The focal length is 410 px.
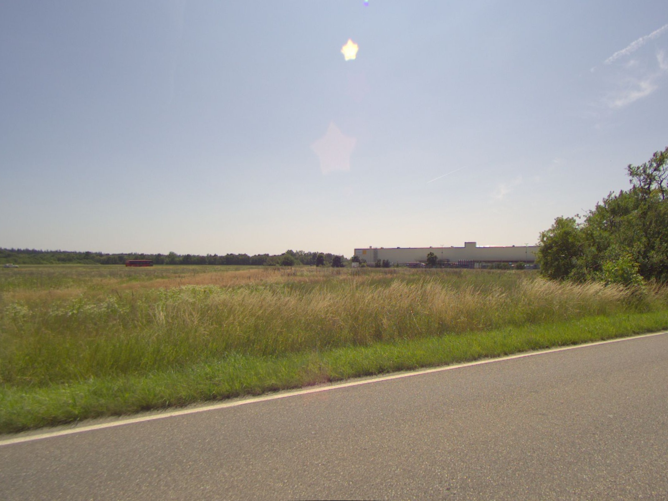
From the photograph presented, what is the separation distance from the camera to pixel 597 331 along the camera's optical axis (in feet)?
28.5

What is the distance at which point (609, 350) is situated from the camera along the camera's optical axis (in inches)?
277

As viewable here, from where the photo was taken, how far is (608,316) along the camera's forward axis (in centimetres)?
1047

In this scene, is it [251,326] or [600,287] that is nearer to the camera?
[251,326]

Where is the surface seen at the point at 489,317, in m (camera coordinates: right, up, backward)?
(3.96, -1.65, -10.33)

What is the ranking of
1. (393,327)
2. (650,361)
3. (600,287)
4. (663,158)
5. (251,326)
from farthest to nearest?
(663,158) > (600,287) > (393,327) > (251,326) > (650,361)

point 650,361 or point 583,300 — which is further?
point 583,300

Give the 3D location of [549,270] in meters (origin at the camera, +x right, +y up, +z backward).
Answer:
(14.33, -1.26, -27.07)

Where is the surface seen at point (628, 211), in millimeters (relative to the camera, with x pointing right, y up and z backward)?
(13113, 1680, -18051)

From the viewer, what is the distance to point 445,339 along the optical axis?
289 inches

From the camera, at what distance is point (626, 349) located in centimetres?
714

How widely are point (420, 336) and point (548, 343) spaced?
2.45 metres

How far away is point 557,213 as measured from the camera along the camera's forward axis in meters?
23.9

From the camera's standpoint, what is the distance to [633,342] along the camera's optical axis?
7.93 meters

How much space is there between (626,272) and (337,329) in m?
14.0

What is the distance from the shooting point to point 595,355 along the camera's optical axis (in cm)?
672

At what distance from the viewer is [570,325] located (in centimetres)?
899

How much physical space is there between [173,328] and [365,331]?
381 cm

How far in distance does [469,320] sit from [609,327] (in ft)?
9.74

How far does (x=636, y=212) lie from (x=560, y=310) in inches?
405

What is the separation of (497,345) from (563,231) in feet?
63.6

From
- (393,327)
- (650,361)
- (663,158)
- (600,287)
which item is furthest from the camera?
(663,158)
